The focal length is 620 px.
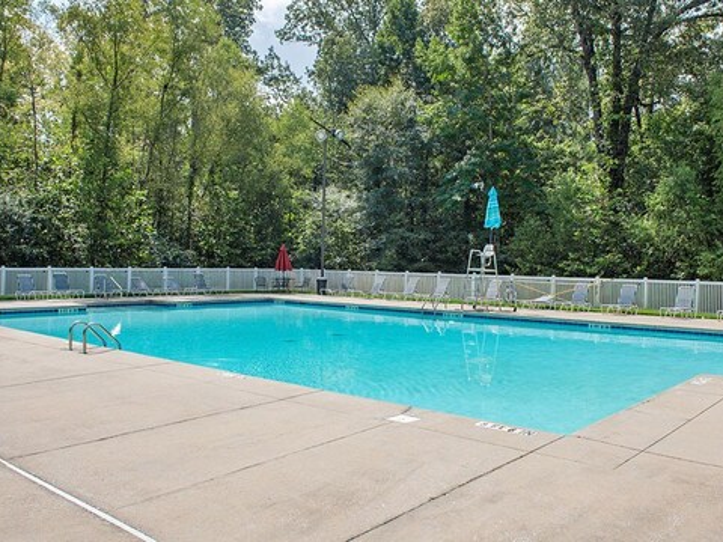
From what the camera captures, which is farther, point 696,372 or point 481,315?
point 481,315

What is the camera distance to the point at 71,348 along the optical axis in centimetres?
861

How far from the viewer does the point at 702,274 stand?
1695cm

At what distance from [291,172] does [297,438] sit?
2635 cm

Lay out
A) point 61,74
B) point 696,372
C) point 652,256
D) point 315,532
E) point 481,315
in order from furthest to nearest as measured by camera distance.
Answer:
point 61,74 → point 652,256 → point 481,315 → point 696,372 → point 315,532

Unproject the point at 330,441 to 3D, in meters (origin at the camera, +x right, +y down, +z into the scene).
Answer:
(-0.22, 1.22, 4.44)

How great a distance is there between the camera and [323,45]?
34886mm

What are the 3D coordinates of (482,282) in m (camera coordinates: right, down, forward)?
(3.43, 0.32, 17.49)

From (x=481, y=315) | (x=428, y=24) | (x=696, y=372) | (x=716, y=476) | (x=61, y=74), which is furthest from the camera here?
(x=428, y=24)

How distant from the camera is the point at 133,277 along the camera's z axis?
19800 mm

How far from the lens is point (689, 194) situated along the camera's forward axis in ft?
56.6

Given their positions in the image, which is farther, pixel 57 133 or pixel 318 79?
pixel 318 79

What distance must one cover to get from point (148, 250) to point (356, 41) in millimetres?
18333

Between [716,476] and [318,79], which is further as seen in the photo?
[318,79]

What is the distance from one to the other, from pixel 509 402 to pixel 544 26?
18.0 m

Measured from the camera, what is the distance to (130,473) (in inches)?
149

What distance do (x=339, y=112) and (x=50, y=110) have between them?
49.3ft

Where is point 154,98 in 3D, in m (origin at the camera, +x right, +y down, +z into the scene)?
(-7.76, -6.47, 23.43)

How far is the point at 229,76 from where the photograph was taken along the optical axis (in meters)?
24.3

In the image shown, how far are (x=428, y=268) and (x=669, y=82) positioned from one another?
35.6 feet

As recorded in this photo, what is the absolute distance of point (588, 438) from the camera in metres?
4.55

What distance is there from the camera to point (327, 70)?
33.8 metres

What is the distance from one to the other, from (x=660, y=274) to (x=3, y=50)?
21.3m
